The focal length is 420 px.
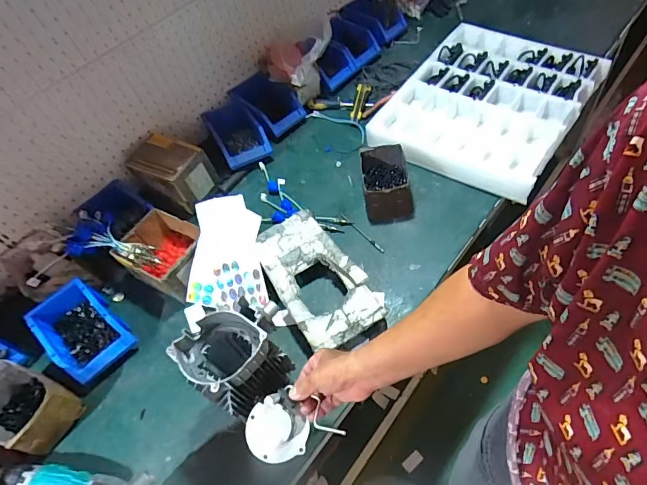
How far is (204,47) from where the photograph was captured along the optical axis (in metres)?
1.071

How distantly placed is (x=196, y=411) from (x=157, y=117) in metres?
0.681

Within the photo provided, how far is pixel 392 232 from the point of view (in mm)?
948

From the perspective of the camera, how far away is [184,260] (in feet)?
2.888

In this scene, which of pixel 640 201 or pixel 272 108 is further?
pixel 272 108

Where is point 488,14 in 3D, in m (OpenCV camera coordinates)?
(0.576, -0.787, 1.412)

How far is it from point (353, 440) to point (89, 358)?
832 millimetres

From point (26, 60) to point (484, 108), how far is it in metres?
0.975

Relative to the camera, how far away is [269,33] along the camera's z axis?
1.183 metres

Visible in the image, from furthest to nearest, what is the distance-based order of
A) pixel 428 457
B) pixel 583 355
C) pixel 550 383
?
pixel 428 457 → pixel 550 383 → pixel 583 355

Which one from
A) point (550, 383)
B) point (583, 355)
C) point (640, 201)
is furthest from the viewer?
point (550, 383)

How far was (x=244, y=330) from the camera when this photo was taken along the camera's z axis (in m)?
0.689

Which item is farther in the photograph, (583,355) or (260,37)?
(260,37)

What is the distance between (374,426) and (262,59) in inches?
45.78

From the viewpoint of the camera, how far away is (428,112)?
3.620 feet

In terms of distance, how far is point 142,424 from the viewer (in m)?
0.813

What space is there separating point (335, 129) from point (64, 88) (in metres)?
0.603

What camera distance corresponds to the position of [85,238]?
2.944 ft

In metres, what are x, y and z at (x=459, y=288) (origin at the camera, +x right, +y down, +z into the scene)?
(0.154, 0.052, 0.452)

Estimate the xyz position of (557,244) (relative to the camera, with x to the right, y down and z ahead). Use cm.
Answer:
(15.8, 0.1, 26.4)

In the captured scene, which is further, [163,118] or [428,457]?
[428,457]

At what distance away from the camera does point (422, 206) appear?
995mm

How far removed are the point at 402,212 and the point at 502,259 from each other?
2.031ft
